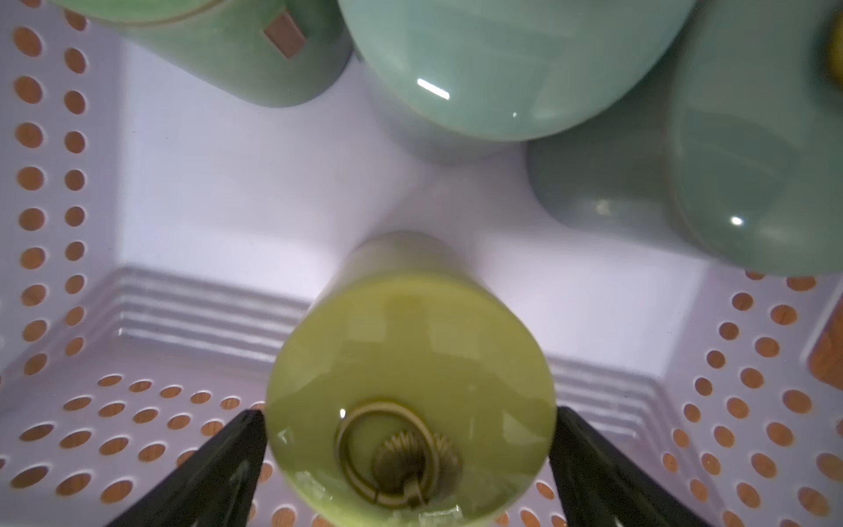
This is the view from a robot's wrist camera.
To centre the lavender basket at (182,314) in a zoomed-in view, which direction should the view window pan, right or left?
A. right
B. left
B
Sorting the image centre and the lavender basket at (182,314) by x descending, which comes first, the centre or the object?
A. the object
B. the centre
B
